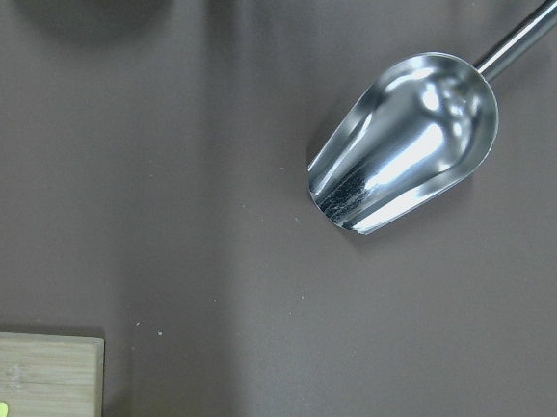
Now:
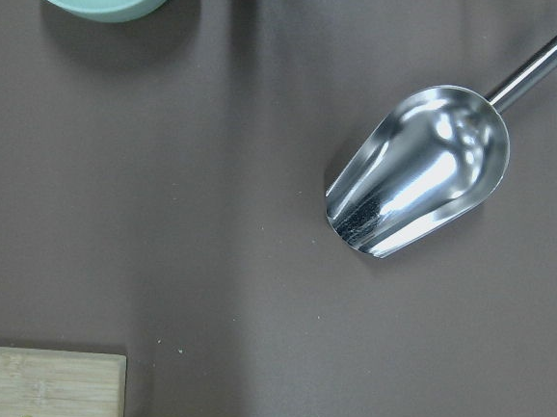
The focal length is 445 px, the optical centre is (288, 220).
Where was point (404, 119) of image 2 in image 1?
[388, 90]
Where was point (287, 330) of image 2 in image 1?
[270, 311]
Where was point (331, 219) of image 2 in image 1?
[313, 195]
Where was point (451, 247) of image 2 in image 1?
[439, 223]
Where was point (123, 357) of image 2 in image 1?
[101, 340]
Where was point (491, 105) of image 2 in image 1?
[480, 73]
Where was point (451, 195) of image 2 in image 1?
[438, 168]
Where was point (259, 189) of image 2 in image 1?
[240, 165]
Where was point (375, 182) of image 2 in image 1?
[359, 156]
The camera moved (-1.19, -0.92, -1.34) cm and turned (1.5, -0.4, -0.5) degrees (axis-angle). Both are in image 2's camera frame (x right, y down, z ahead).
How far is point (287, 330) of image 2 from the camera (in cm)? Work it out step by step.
Match in image 1: (270, 311)
Lens distortion: small
Without the rotation = (270, 311) rotated by (-1.5, 0.4, 0.5) degrees = (272, 323)
Disparity in x = 272 - 287 = -15 px
Pixels from centre = 272 - 288 = -16 px
Depth = (focal length · move right - pixels from centre · move ahead) / disparity = (445 · (-1.19) - (-16) · (-1.34)) / (-15) = (-529.55 - 21.44) / (-15) = -550.99 / (-15) = 36.7 cm
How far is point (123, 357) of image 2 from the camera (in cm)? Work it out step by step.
Match in image 1: (101, 340)
Lens distortion: small
Without the rotation = (101, 340) rotated by (-1.5, 0.4, 0.5) degrees = (102, 351)
Disparity in x = 102 - 123 = -21 px
Pixels from centre = 102 - 288 = -186 px
Depth = (focal length · move right - pixels from centre · move ahead) / disparity = (445 · (-1.19) - (-186) · (-1.34)) / (-21) = (-529.55 - 249.24) / (-21) = -778.79 / (-21) = 37.1 cm
